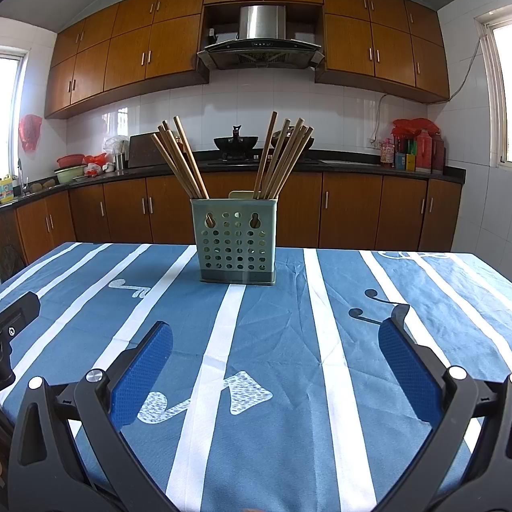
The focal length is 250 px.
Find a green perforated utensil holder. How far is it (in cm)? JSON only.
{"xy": [237, 247], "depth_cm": 39.3}
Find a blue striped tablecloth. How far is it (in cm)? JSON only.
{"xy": [297, 351], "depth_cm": 27.3}
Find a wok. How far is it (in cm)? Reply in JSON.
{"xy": [235, 144], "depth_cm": 155.1}
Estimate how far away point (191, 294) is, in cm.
38.1
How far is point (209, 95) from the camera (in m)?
1.747
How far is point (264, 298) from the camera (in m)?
0.379
